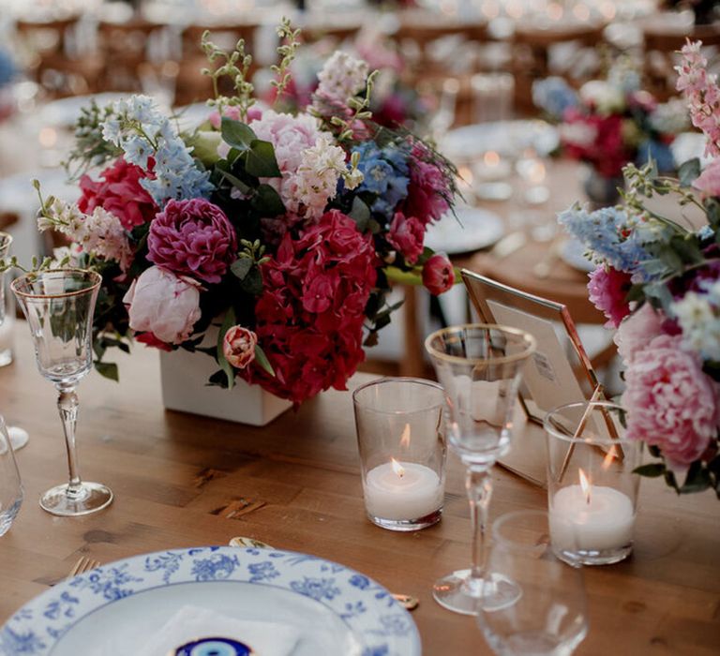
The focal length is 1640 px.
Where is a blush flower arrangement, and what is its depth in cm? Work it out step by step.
Pixel: (665, 297)
Opposite edges: (676, 488), (683, 50)
Size in pixels = sqrt((683 - 676)^2 + (488 - 50)^2) = 438 px
Physical size: about 32.3 cm
Depth = focal length * physical size / size in pixels = 1640 * 32.3 / 438 = 120.9 cm
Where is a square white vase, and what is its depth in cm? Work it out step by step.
Pixel: (214, 397)
Opposite edges: (160, 371), (277, 415)
Size in pixels = sqrt((277 - 160)^2 + (415 - 371)^2) = 125 px
Physical size: about 11.8 cm
Depth = focal length * physical size / size in pixels = 1640 * 11.8 / 125 = 154.8 cm
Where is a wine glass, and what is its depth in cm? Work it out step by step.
Pixel: (478, 436)
Opposite edges: (472, 613), (481, 323)
Size in pixels = sqrt((481 - 472)^2 + (613 - 323)^2) = 290 px
Physical size: about 20.6 cm
Depth = focal length * physical size / size in pixels = 1640 * 20.6 / 290 = 116.5 cm
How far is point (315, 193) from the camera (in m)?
1.407
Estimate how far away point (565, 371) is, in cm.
140.5
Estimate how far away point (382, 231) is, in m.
1.525
